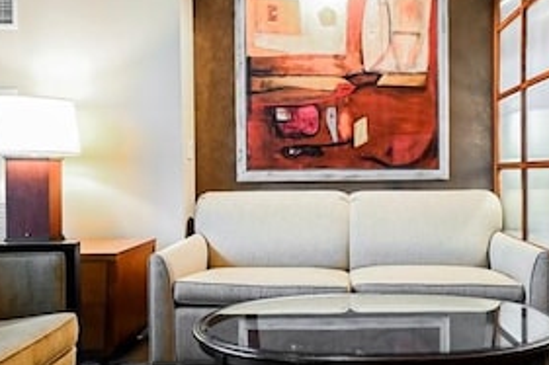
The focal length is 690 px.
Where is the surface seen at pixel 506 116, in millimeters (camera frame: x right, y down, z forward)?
(1376, -393, 3964)

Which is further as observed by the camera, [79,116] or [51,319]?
[79,116]

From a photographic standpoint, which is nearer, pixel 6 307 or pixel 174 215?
pixel 6 307

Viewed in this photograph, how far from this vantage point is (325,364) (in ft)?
5.92

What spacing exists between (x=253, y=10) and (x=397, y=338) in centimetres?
277

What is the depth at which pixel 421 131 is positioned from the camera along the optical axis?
4202 mm

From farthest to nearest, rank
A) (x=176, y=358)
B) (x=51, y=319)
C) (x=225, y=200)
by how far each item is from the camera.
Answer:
(x=225, y=200)
(x=176, y=358)
(x=51, y=319)

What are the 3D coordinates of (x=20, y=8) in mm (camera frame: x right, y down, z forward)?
(-1431, -991, 4113)

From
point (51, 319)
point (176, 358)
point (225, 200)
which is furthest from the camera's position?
point (225, 200)

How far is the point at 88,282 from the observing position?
3.52 metres

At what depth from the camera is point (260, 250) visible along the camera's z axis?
3826mm

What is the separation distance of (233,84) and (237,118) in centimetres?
21

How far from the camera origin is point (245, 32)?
14.0 feet

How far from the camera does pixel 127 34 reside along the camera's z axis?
160 inches

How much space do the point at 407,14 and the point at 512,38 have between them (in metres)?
0.69

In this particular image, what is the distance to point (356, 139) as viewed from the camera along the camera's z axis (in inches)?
167

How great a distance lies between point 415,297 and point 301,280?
79cm

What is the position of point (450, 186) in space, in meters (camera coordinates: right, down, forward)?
(1.11, 0.02, 4.25)

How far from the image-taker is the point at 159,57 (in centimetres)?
406

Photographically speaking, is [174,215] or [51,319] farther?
[174,215]

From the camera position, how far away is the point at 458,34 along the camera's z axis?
166 inches

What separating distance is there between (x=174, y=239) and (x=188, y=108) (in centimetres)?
78

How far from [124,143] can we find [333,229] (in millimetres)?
1303
